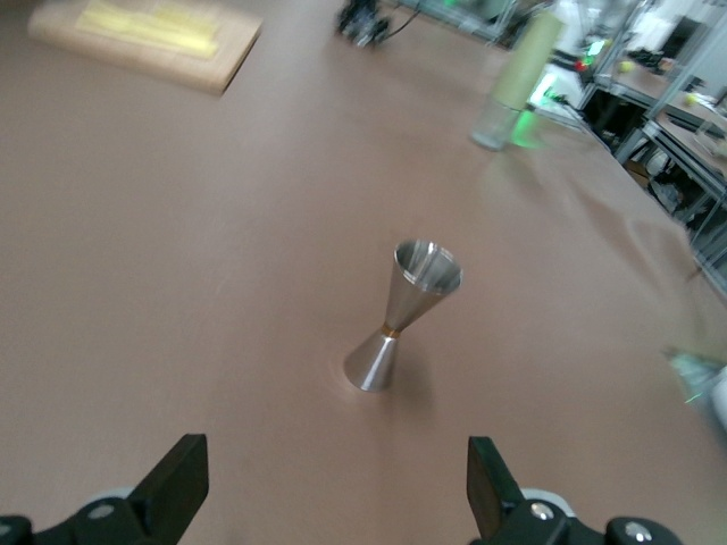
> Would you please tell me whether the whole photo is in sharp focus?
No, parts of it look blurry, especially toward the edges and background.
> How much should the claw move across and up or down to aim at the jigger seen at (410, 319) (cm)? No need to be exact. Digits only. Positive means right and up.
[4, 2]
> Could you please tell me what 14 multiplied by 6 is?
14 multiplied by 6 is 84.
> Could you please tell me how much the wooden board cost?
I'm sorry, but the photo doesn't show what the board cost.
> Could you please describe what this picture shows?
A shiny metal double-ended cup stands on a brownish surface in front of two dark gripper fingers, with a wooden board, a greenish cylindrical object and some metal-framed equipment in the background.
